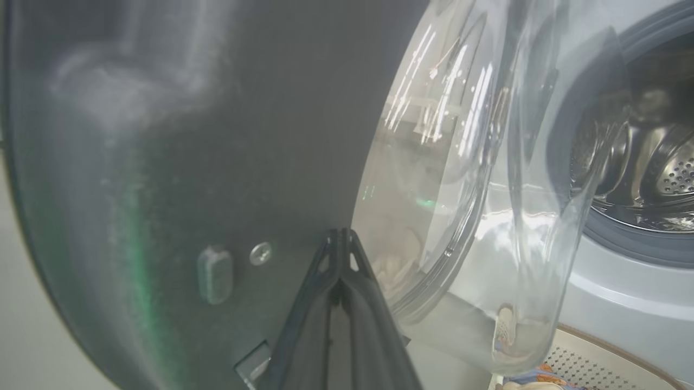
[request] What's the depth of point (584, 337) in this frame? Tell me briefly.
[reply] From the viewpoint of this photo, point (584, 337) is 448 mm away.
[request] Say the depth of point (622, 314). Tell me briefly.
[reply] The camera sees point (622, 314) at a depth of 415 mm.
[request] From the camera, how far is point (615, 366)? Tell me briefly.
[reply] In this image, the depth of point (615, 366) is roughly 427 mm.
[request] what depth is point (630, 317) at
Tell me briefly.
[reply] The camera sees point (630, 317) at a depth of 409 mm.
